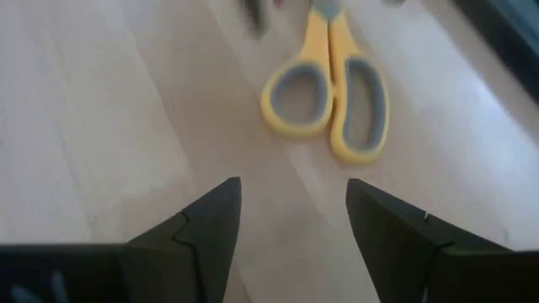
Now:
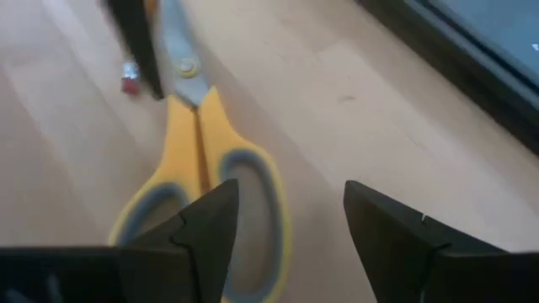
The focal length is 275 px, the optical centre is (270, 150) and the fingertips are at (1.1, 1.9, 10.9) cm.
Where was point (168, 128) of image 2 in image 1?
[307, 27]
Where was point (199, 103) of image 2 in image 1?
[332, 19]
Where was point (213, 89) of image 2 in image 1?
[342, 13]
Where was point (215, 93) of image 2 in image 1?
[343, 15]
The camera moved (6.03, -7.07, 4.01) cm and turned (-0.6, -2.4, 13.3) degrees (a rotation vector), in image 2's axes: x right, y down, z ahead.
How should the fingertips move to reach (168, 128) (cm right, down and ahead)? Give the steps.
Match in image 1: (307, 27)
Lens distortion: small
With the camera's turn undone = (307, 27) rotated by (0.6, 2.4, -13.3) degrees = (289, 16)
Parallax in x = 289 − 168 = 121 px
Pixels from centre = 289 − 270 = 19 px
Depth = (focal length × move right − pixels from centre × move ahead) ÷ parallax = (275 × 6.03 − 19 × 4.01) ÷ 121 = (1658.25 − 76.19) ÷ 121 = 1582.06 ÷ 121 = 13.1 cm
Right of the camera = (x − centre x) × depth ÷ focal length = (168 − 270) × 13.1 ÷ 275 = -4.9 cm
Down from the camera = (y − centre y) × depth ÷ focal length = (128 − 150) × 13.1 ÷ 275 = -1.0 cm
From the fingertips = (right, down, depth) − fingertips = (-4.9, -1.0, 13.1) − (1.1, 1.9, 10.9) = (-6.0, -2.9, 2.2) cm
Would closing now pinch that exact spot? no
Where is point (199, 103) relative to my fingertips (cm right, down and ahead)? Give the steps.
Match in image 1: (332, 19)
Lens distortion: small
With the camera's turn undone = (332, 19) rotated by (0.6, 2.4, -13.3) degrees = (312, 2)
Parallax in x = 312 − 199 = 113 px
Pixels from centre = 312 − 270 = 42 px
Depth = (focal length × move right − pixels from centre × move ahead) ÷ parallax = (275 × 6.03 − 42 × 4.01) ÷ 113 = (1658.25 − 168.42) ÷ 113 = 1489.83 ÷ 113 = 13.2 cm
Right of the camera = (x − centre x) × depth ÷ focal length = (199 − 270) × 13.2 ÷ 275 = -3.4 cm
Down from the camera = (y − centre y) × depth ÷ focal length = (103 − 150) × 13.2 ÷ 275 = -2.3 cm
From the fingertips = (right, down, depth) − fingertips = (-3.4, -2.3, 13.2) − (1.1, 1.9, 10.9) = (-4.5, -4.2, 2.3) cm
Would closing now pinch that exact spot? no
